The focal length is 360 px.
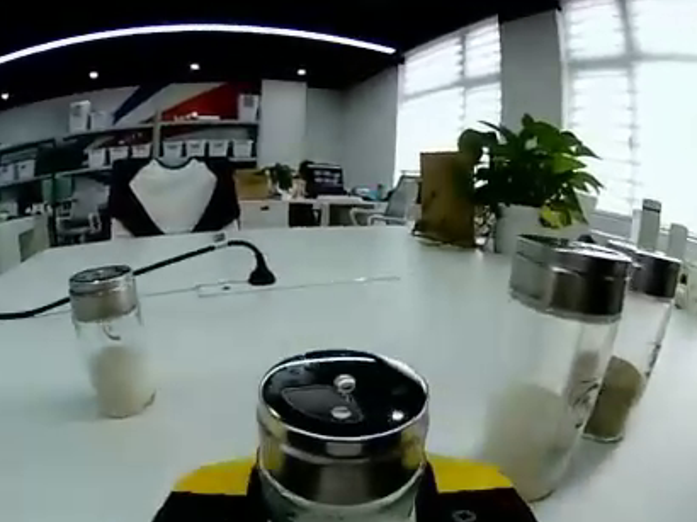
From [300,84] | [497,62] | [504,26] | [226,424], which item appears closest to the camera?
[226,424]

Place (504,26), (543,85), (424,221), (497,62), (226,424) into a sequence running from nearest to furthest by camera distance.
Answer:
(226,424)
(424,221)
(543,85)
(504,26)
(497,62)

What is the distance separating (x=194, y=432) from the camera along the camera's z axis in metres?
0.174

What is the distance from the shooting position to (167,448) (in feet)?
0.517

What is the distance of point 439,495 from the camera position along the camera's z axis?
2.91 inches

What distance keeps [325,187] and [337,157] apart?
248.1 cm

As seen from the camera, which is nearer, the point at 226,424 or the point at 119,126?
the point at 226,424

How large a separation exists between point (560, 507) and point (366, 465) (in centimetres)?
13.7

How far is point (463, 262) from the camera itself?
694 millimetres

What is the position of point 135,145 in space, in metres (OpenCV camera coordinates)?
(-2.915, -1.682, 4.128)

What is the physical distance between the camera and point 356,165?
5.256 m

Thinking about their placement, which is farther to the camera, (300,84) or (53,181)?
(300,84)

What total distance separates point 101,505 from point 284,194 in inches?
117.91

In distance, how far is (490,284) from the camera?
53.5cm

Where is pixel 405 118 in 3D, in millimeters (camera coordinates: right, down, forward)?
(697, -1779, 4142)

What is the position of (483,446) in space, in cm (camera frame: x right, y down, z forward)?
(6.6, 8.8, 14.7)

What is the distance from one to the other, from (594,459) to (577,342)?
11.2cm

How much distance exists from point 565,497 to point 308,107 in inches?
227.17

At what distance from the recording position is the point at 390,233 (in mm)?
1052

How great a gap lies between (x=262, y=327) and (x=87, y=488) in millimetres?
227

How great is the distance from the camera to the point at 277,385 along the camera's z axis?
0.266 feet

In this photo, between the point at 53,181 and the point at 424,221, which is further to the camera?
the point at 53,181

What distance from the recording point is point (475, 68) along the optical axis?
118.02 inches
